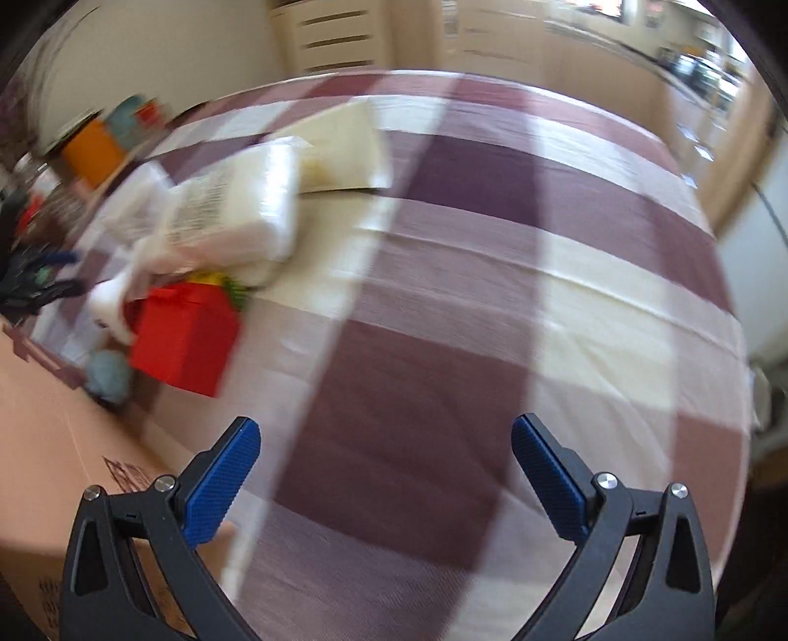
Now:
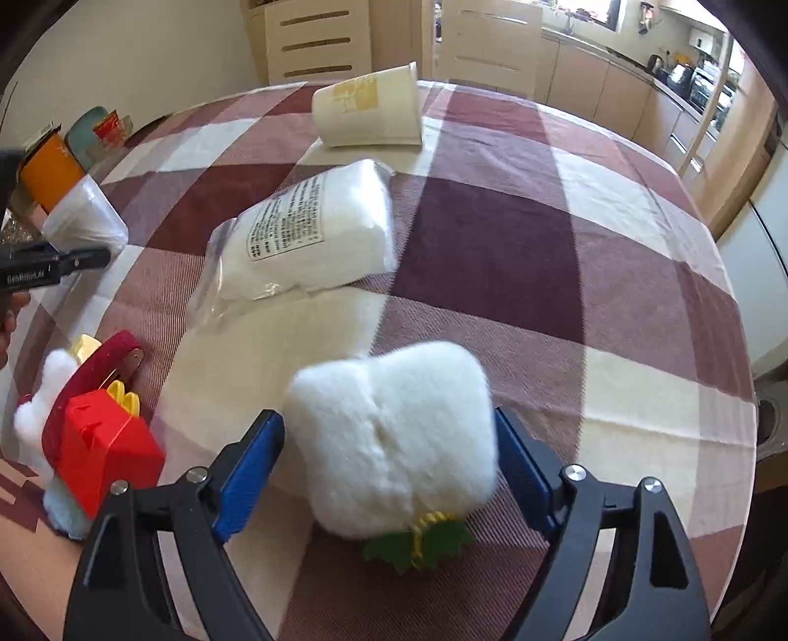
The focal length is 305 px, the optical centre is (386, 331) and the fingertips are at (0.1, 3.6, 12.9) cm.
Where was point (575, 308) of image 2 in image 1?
[540, 211]
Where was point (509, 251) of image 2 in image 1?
[488, 177]
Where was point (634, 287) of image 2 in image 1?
[597, 205]
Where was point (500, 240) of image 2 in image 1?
[482, 170]
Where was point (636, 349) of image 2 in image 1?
[598, 242]
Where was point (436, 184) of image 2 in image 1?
[435, 139]
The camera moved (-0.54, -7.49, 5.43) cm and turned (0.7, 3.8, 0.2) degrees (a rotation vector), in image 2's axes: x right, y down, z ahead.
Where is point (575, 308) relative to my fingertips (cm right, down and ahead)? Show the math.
Same point in image 1: (540, 211)
Lens distortion: too large to triangulate
Depth ≈ 14.8 cm
Right of the camera ≈ 10.7 cm
Down from the camera ≈ -1.3 cm
From the fingertips = (right, down, depth) - fingertips = (10.7, -1.3, 14.8) - (0.1, 3.6, 12.9) = (10.6, -4.9, 1.9) cm
Is that point where the fingertips would close? no
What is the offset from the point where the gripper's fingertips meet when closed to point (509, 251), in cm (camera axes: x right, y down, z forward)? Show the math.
Same point in image 1: (488, 177)
Lens distortion: too large to triangulate
Depth ≈ 16.6 cm
Right of the camera ≈ 7.3 cm
Down from the camera ≈ -4.7 cm
From the fingertips = (right, down, depth) - fingertips = (7.3, -4.7, 16.6) - (0.1, 3.6, 12.9) = (7.2, -8.3, 3.7) cm
Is that point where the fingertips would close? no
